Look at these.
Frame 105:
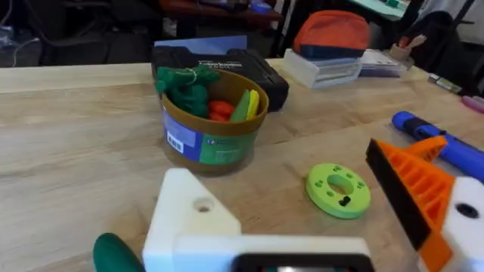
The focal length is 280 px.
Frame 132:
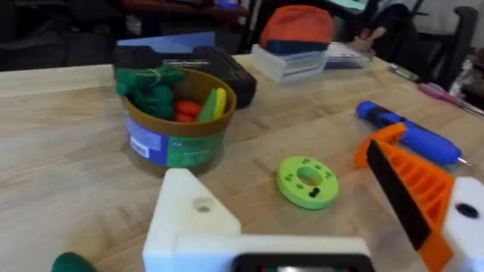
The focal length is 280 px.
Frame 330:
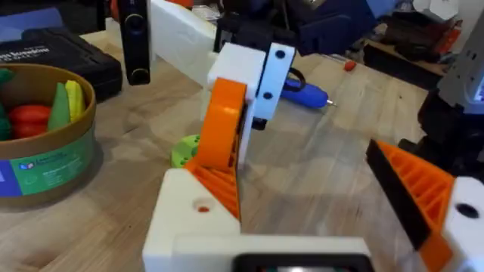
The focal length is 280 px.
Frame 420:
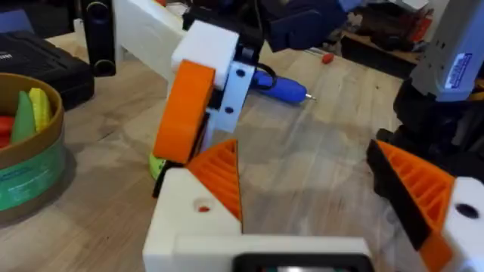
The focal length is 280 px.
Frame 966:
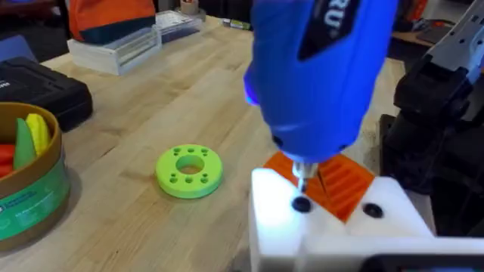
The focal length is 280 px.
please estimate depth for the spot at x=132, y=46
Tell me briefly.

Roughly 24.3 inches from the viewpoint.

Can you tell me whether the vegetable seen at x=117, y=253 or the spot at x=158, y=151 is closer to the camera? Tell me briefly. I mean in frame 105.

The vegetable seen at x=117, y=253 is nearer.

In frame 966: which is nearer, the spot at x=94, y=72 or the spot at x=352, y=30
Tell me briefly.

The nearer one is the spot at x=352, y=30.

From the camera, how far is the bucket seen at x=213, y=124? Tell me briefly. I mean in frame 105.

Depth: 12.2 inches.

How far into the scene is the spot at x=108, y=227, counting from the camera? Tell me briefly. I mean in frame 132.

Looks like 11.6 inches.

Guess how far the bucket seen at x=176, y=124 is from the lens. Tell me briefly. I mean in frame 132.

I'd estimate 11.7 inches.

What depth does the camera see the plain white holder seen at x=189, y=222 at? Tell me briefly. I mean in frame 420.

The plain white holder seen at x=189, y=222 sits about 3.8 inches away.

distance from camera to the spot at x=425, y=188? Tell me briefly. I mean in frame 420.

I'd say 5.1 inches.

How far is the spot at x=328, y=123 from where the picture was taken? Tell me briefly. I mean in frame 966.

The spot at x=328, y=123 sits about 3.5 inches away.

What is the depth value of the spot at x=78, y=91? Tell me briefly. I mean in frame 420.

Looks like 16.4 inches.

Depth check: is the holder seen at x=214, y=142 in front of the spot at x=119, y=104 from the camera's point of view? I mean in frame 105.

yes

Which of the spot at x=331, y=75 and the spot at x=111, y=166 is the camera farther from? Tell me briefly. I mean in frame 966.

I think the spot at x=111, y=166.

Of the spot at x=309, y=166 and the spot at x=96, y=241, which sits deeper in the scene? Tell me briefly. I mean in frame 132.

Looks like the spot at x=309, y=166.

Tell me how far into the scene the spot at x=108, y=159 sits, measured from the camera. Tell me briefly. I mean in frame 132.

14.5 inches from the camera.

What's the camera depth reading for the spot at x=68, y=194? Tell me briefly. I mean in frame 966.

Roughly 12.4 inches from the viewpoint.

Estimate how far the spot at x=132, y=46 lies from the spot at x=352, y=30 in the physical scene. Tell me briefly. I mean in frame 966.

~24.9 inches

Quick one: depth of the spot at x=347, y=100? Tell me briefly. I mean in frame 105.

I'd estimate 25.3 inches.

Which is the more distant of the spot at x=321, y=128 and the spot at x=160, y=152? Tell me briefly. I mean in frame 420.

I think the spot at x=321, y=128.

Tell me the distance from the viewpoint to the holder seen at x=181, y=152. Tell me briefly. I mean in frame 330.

About 14.5 inches.

